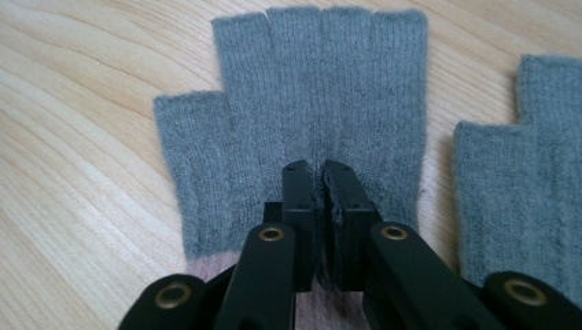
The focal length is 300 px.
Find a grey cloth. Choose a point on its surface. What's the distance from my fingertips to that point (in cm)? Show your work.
Where the fingertips would meet: pixel (314, 182), depth ≈ 11.2 cm
Grey cloth: pixel (320, 101), depth ≈ 11.0 cm
Ahead = object depth - fingertip depth = 11.0 - 11.2 = -0.2 cm
Right of the fingertips ≈ 0.2 cm
Down from the fingertips ≈ -3.0 cm
Distance = √(ahead² + right² + down²) = √((-0.2)² + 0.2² + (-3.0)²) = 3.0 cm
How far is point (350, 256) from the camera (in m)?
0.075
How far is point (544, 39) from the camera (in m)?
0.133
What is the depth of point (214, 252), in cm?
9.6
